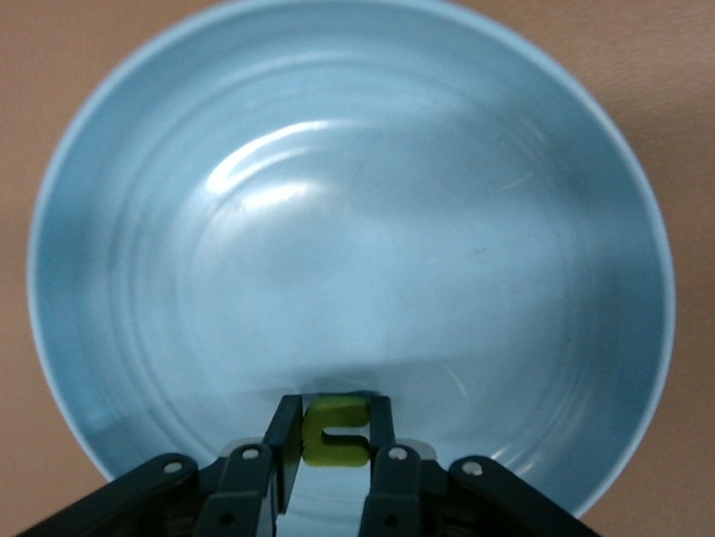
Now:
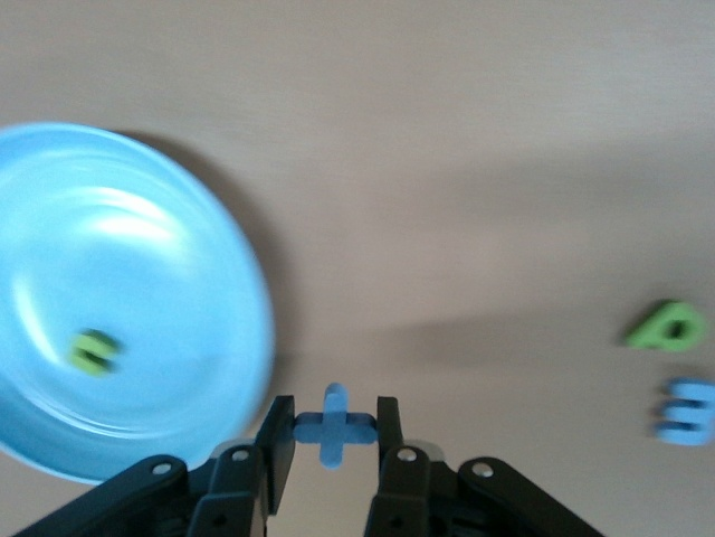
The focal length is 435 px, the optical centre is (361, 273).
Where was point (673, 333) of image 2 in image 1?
out of view
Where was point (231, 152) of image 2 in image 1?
[580, 57]
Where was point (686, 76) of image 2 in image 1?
out of view
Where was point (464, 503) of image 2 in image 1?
on the gripper
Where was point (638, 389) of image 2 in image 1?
out of view
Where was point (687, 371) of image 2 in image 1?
out of view
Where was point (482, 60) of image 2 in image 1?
out of view
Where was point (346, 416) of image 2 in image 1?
moved
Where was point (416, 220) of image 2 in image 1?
out of view
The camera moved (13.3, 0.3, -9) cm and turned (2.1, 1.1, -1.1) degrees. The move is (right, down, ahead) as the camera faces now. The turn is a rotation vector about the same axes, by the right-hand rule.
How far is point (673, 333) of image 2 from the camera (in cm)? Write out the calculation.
Same point in image 1: out of view, so can't triangulate
Depth ≈ 22.7 cm
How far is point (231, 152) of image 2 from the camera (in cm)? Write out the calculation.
Same point in image 1: (580, 57)
Lens distortion: small
With the camera's turn undone = (580, 57) rotated by (-2.1, -1.1, 1.1) degrees = (570, 82)
Disparity in x = 570 - 231 = 339 px
Pixels from centre = 570 - 361 = 209 px
Depth = (focal length * move right - pixels from centre * move ahead) / disparity = (435 * 13.3 - 209 * (-9)) / 339 = (5785.5 - (-1881)) / 339 = 7666.5 / 339 = 22.6 cm
